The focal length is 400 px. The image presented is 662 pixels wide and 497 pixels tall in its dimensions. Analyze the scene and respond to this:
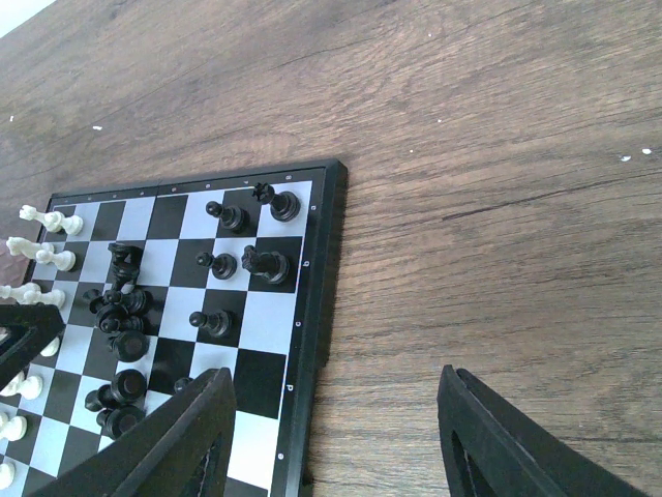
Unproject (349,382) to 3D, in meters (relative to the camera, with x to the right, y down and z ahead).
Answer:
(0.010, 0.068, 0.206)

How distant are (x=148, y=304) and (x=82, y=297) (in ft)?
0.235

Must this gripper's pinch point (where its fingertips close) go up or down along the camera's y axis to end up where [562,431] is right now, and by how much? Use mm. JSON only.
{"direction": "down", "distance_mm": 39}

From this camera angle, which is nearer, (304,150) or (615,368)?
(615,368)

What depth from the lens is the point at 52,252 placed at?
322mm

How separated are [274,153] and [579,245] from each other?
7.30 inches

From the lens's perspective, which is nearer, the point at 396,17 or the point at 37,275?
the point at 396,17

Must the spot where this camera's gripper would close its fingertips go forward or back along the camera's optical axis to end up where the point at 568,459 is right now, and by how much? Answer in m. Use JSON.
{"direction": "back", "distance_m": 0.039}

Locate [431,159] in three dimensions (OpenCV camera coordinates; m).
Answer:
(0.056, -0.048, 0.218)

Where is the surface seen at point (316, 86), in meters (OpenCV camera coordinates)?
(-0.009, -0.109, 0.270)

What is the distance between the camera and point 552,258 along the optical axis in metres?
0.179

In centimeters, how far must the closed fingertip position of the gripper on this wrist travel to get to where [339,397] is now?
11.8

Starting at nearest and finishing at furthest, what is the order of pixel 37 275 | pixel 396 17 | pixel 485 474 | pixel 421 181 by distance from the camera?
pixel 485 474
pixel 421 181
pixel 396 17
pixel 37 275

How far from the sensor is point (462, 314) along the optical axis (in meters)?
0.190

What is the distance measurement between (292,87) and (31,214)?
228 millimetres

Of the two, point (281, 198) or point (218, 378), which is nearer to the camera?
point (218, 378)

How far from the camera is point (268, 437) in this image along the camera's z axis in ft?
0.652

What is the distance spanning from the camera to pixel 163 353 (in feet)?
0.801

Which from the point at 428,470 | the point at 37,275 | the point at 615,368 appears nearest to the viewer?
the point at 615,368

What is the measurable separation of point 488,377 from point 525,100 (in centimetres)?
13.8

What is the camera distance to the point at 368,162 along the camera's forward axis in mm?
236

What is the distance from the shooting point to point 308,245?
21.9 cm

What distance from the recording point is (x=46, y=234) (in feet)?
1.117

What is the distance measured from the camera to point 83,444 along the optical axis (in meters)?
0.254

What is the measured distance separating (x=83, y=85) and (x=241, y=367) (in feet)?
1.222

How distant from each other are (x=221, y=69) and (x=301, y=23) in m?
0.074

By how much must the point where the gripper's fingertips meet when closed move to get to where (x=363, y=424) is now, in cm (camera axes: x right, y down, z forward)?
(1.5, 5.2, 10.2)
